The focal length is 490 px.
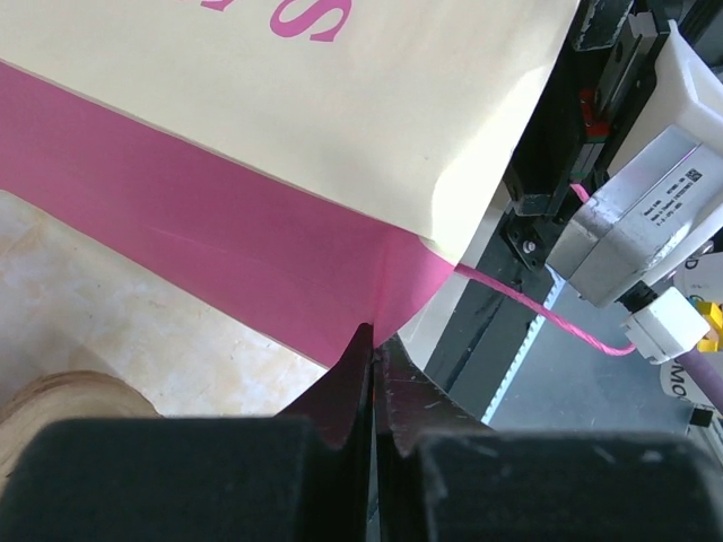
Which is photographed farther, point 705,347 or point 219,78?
point 705,347

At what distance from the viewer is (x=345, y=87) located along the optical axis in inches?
4.66

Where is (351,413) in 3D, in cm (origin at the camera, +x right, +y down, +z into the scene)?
(-0.2, 2.3, 8.0)

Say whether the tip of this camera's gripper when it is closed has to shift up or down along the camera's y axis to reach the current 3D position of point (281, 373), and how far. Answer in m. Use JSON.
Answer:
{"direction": "down", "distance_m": 0.055}

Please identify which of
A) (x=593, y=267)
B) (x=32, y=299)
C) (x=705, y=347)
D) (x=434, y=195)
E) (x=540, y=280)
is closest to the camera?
(x=434, y=195)

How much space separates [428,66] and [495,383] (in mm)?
410

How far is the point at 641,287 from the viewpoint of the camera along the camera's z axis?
15.0cm

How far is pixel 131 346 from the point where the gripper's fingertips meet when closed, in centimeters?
20.9

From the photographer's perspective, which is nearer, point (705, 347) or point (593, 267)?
point (593, 267)

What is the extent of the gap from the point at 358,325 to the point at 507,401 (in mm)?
400

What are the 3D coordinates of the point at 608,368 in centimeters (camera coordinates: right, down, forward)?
(31.2, 12.3, 60.5)

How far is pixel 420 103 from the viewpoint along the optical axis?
11.5cm

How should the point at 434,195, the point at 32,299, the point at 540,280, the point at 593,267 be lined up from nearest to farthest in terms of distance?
the point at 434,195, the point at 593,267, the point at 32,299, the point at 540,280

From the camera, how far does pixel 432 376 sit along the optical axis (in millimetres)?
433

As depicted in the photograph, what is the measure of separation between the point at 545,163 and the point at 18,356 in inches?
11.24

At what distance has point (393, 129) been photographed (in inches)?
4.51

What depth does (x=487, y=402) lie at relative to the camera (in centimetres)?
46.9

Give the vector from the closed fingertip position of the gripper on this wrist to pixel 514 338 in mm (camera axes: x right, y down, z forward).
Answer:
(153, 49, 346)

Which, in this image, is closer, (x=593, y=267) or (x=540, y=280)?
(x=593, y=267)

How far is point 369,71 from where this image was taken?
0.389ft

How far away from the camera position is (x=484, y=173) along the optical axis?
0.377 ft

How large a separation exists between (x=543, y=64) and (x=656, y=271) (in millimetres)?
65

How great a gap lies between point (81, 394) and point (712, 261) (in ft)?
2.56

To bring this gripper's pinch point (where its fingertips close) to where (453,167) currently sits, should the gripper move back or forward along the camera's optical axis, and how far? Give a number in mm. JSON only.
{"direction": "back", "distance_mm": 37}

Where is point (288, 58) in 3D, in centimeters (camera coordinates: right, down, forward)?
(-1.8, -5.3, 12.2)

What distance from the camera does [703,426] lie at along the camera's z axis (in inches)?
27.70
